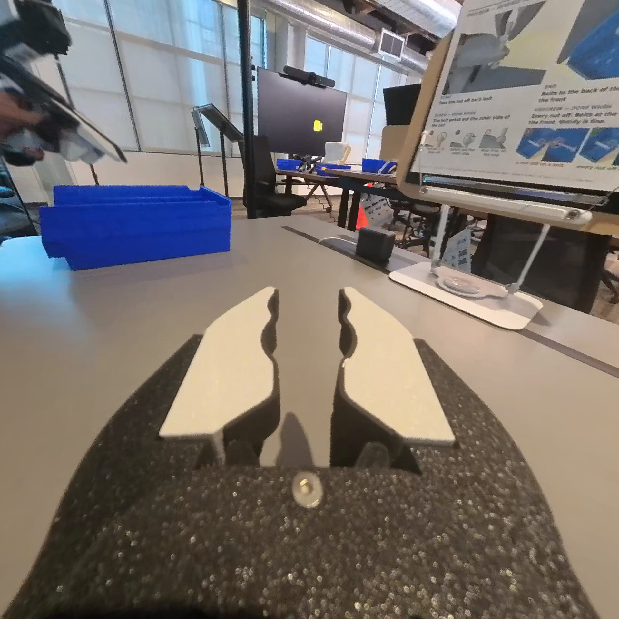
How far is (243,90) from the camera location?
1.142 meters

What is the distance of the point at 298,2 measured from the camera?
3.836 m

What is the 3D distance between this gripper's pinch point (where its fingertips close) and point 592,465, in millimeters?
270

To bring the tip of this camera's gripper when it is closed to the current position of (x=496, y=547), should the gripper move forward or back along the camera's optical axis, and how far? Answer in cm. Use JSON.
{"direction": "back", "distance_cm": 10.1}

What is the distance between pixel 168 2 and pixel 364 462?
19.510 ft

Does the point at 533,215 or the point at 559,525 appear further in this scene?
the point at 533,215

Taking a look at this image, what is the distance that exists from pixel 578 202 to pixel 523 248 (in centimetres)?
74.5

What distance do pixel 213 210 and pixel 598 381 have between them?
0.605 m

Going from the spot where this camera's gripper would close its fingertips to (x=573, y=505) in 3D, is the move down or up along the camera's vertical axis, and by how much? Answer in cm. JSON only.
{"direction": "down", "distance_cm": 14.6}

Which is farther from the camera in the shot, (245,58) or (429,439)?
(245,58)

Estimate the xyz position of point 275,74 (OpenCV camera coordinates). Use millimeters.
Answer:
(-468, -3260, 3610)

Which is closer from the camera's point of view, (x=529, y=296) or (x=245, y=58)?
(x=529, y=296)

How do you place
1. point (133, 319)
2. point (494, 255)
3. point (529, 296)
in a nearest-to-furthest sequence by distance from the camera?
point (133, 319) < point (529, 296) < point (494, 255)

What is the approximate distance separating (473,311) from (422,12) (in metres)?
5.501

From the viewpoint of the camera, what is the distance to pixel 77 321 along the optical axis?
31.4 centimetres

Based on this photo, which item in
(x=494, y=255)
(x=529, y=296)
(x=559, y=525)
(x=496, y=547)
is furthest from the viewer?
(x=494, y=255)

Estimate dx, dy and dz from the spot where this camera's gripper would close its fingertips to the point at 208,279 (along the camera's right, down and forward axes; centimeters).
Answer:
(-16.9, -4.0, 29.1)

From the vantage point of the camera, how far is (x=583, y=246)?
0.657 meters

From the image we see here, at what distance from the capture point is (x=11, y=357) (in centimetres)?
25.7

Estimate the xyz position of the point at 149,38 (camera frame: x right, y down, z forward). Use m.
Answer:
(-2.263, -3.826, 3.671)

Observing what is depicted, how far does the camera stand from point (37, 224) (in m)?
2.844

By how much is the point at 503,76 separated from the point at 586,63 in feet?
0.269

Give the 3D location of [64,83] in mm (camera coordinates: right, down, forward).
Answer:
(-3147, -2903, 3333)

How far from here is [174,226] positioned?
0.466 m

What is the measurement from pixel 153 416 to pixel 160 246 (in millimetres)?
491

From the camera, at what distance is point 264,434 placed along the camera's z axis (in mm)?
75

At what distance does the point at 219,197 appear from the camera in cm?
55.8
